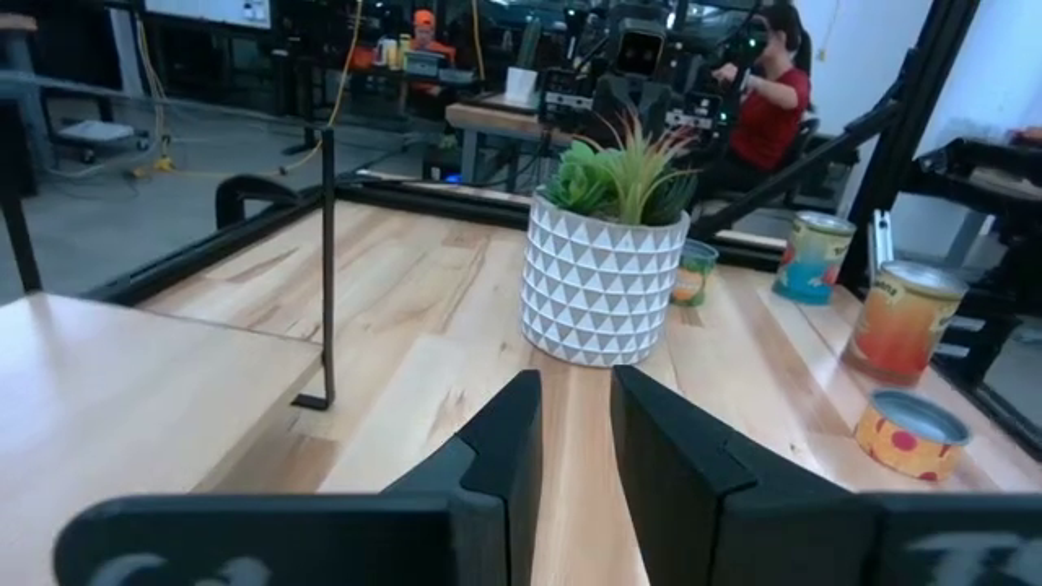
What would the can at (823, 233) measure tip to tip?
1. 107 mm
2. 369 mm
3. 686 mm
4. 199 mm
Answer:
1
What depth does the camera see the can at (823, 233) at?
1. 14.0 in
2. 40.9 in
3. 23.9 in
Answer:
3
